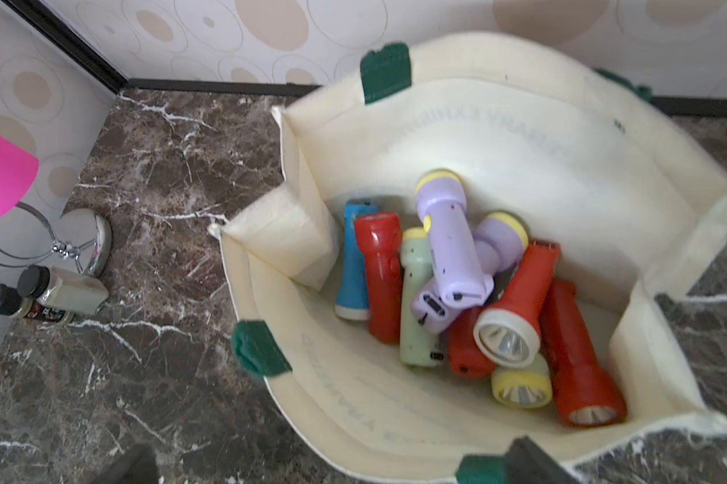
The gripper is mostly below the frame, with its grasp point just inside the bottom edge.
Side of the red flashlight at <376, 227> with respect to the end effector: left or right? Right.
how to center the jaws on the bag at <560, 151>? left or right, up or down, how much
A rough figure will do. Right 16 centimetres, then up 2 centimetres.
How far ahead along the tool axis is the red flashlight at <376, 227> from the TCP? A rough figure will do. About 27 centimetres.
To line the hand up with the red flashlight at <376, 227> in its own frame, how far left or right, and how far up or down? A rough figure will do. Right 4 centimetres, then down 6 centimetres.
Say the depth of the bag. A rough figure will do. About 27 centimetres.
